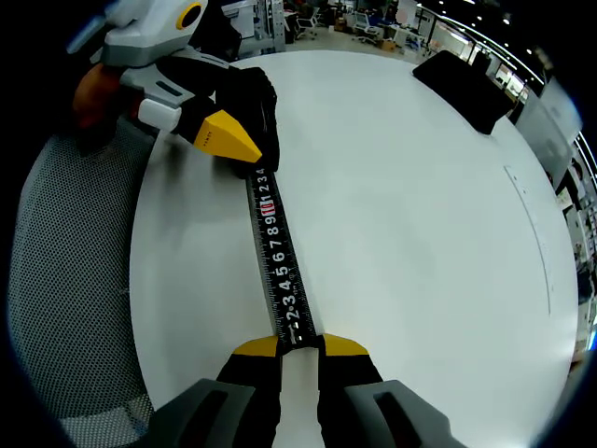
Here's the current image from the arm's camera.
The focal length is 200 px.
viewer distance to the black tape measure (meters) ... 0.13
